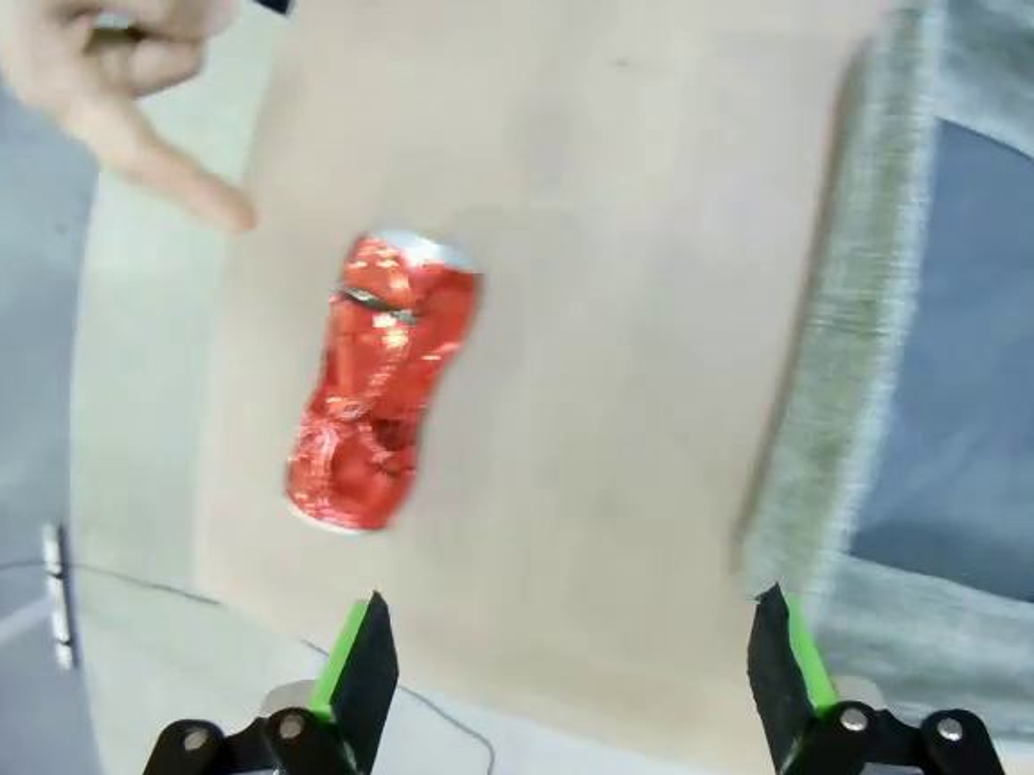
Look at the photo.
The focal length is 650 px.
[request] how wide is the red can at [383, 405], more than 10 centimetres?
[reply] No
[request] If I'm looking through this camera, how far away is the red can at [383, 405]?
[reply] 258 millimetres
